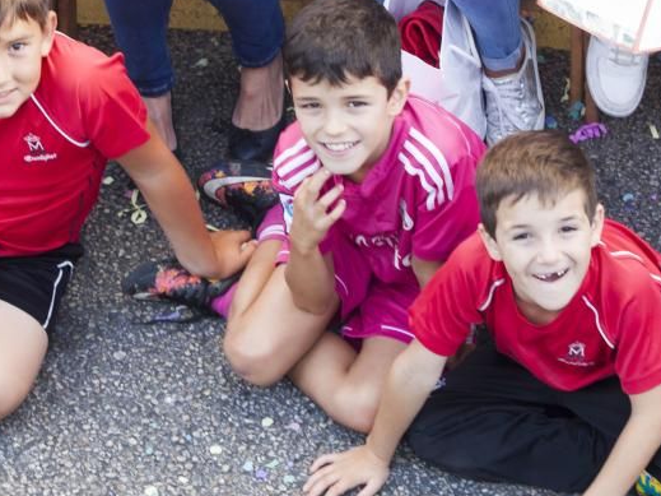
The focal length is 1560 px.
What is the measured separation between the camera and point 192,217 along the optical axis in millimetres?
3390

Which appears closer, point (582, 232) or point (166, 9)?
point (582, 232)

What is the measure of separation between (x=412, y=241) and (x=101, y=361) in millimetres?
753

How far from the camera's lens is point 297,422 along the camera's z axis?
10.6 feet

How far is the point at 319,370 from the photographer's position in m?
3.27

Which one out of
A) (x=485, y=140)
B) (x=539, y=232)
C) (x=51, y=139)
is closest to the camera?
(x=539, y=232)

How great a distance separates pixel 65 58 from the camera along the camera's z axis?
3.14 m

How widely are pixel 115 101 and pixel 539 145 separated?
93 centimetres

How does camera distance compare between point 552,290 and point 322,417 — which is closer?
point 552,290

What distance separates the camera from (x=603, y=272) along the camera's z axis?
281 cm

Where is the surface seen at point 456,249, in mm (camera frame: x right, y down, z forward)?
(234, 2, 2911)

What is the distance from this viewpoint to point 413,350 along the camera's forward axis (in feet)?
9.67

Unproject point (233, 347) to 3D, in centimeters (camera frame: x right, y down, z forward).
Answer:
(-20, 21, 325)

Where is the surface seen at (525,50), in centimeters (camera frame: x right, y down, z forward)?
(47, -47, 375)

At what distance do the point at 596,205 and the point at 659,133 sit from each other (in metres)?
1.19

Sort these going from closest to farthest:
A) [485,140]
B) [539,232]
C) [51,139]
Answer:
[539,232]
[51,139]
[485,140]

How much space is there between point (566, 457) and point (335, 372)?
1.68 ft

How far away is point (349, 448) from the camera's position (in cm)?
319

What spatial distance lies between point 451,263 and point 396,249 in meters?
0.32

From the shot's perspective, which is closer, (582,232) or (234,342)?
(582,232)

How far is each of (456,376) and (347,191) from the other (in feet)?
1.50

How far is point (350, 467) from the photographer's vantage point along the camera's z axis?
10.1 feet

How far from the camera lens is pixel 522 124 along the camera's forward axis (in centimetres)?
372
